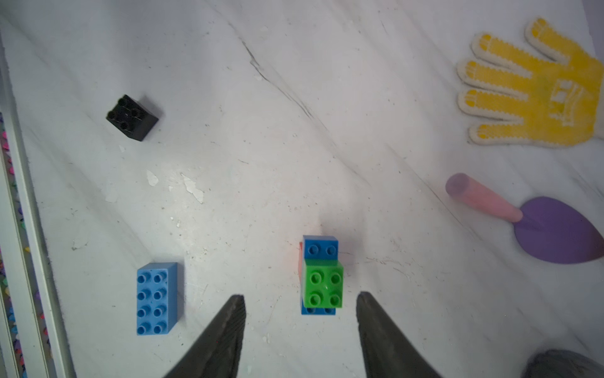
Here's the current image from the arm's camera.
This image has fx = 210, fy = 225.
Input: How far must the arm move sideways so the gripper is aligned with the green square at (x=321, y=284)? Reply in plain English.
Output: To line the gripper up with the green square at (x=321, y=284), it needs to move 2 centimetres right.
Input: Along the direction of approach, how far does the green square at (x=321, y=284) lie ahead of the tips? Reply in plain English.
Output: Moving straight along its axis, the tool tip reaches the level of the green square at (x=321, y=284) after 6 centimetres.
